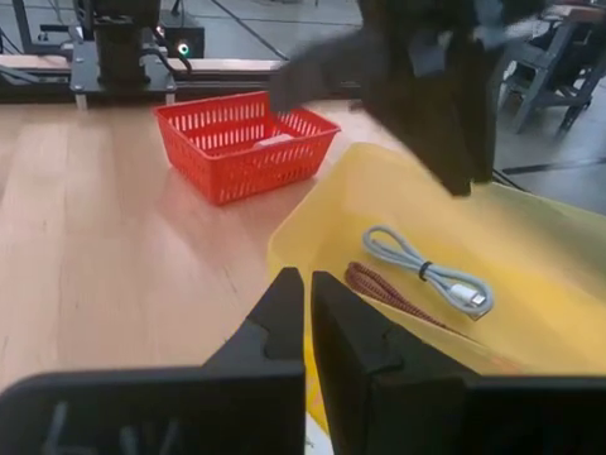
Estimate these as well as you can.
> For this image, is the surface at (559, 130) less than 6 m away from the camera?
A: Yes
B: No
A
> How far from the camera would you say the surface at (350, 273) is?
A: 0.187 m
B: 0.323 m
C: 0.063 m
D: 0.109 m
B
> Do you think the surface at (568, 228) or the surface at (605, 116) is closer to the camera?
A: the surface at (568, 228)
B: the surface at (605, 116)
A
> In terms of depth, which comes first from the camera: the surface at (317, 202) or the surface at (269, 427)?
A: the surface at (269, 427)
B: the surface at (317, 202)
A
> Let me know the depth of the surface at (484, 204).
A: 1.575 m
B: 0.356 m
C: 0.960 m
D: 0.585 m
B
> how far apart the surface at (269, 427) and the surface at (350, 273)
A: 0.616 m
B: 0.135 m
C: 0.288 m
C
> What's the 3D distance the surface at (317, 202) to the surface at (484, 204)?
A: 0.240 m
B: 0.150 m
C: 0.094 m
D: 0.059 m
B
